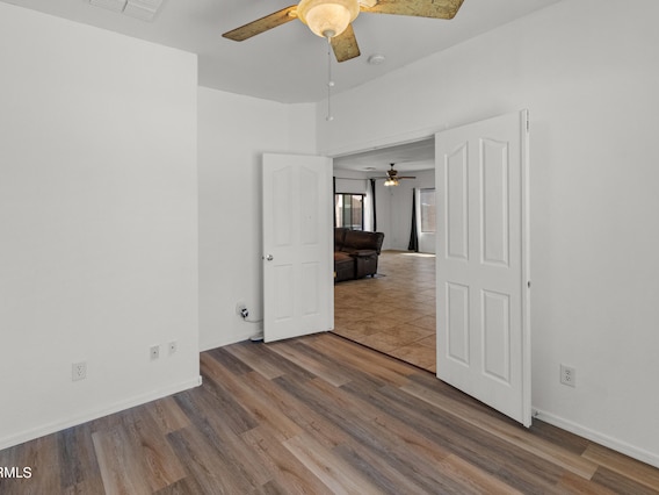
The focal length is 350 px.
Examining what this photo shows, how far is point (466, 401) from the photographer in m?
2.58

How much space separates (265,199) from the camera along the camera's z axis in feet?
12.1

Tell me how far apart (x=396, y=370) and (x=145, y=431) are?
2.00 m

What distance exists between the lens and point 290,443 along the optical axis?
2105mm

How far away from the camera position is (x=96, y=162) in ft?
7.86

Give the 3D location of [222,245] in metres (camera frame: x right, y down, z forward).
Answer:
(-1.14, -0.02, 3.65)

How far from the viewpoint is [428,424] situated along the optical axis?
7.55ft

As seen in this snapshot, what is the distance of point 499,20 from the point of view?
2395mm

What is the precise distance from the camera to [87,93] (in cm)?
235

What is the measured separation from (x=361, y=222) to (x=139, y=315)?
31.7ft

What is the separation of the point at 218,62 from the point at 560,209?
9.32 ft

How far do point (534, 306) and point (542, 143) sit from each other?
108 cm

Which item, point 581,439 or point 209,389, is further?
point 209,389

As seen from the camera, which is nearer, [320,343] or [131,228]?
[131,228]

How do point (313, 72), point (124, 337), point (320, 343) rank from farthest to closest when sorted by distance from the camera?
point (320, 343) → point (313, 72) → point (124, 337)

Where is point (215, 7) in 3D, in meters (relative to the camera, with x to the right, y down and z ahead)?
(-0.72, -1.51, 2.18)

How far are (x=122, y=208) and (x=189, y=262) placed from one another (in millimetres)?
642

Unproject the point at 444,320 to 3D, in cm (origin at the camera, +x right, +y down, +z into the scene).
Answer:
(93, 59, 285)

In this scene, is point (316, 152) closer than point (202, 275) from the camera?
No

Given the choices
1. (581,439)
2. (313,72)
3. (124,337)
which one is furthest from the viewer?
(313,72)

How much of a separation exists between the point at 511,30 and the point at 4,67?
10.8ft

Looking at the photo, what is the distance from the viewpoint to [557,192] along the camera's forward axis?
2.27 m

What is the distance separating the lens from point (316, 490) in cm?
174
